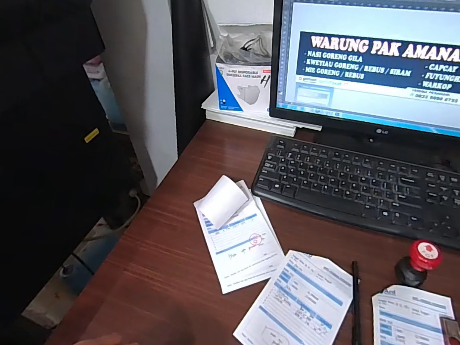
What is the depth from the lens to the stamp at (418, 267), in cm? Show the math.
Opposite edges: (433, 244), (401, 284)
True size across the view: about 7.1 cm
Apparent size = sqrt((433 - 401)^2 + (284 - 244)^2) = 51 px
Focal length: about 280 px
Distance from the camera = focal length * true size / apparent size = 280 * 7.1 / 51 = 39.0 cm
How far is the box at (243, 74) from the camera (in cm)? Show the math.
Opposite edges: (244, 24), (241, 111)
True size across the view: about 19.1 cm
Apparent size = sqrt((244 - 241)^2 + (111 - 24)^2) = 87 px
Distance from the camera = focal length * true size / apparent size = 280 * 19.1 / 87 = 61.5 cm
